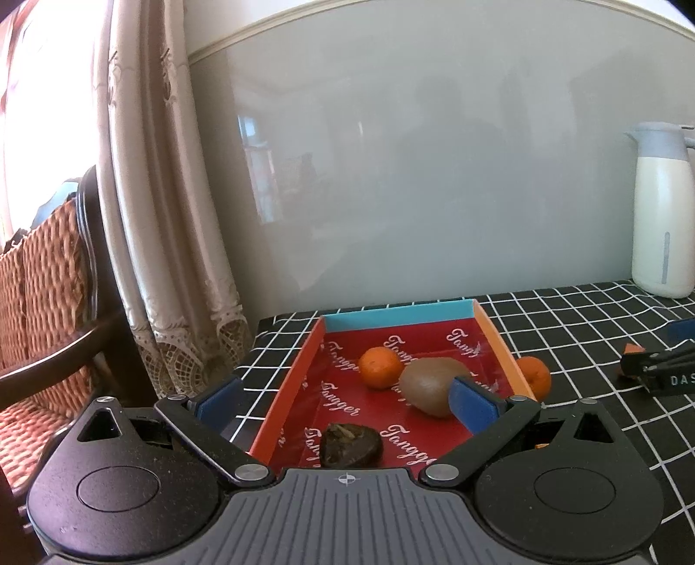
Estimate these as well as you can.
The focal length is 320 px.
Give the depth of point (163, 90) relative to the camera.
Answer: Around 16.5 in
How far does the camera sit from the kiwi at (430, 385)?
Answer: Around 9.3 in
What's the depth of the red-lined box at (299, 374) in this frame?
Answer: Around 10.5 in
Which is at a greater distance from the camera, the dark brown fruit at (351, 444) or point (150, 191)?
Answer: Point (150, 191)
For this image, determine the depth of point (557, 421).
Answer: Around 3.0 in
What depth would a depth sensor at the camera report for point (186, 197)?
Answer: Around 19.2 in
